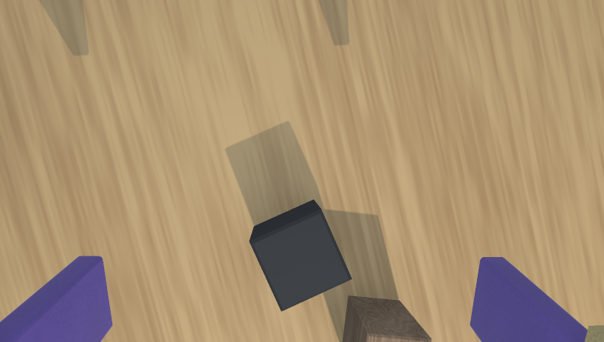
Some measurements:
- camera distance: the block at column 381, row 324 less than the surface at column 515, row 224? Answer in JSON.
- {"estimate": true}
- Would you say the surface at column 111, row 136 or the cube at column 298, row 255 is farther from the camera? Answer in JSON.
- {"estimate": "surface at column 111, row 136"}
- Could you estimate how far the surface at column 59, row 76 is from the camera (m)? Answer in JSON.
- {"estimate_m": 0.174}
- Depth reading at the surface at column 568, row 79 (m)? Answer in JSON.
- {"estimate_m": 0.193}
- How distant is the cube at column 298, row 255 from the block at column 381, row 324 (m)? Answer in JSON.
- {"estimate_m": 0.051}
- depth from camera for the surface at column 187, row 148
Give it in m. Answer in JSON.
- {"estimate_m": 0.180}
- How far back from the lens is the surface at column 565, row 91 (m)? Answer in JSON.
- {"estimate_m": 0.193}
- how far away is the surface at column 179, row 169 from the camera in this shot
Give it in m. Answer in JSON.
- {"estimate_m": 0.180}
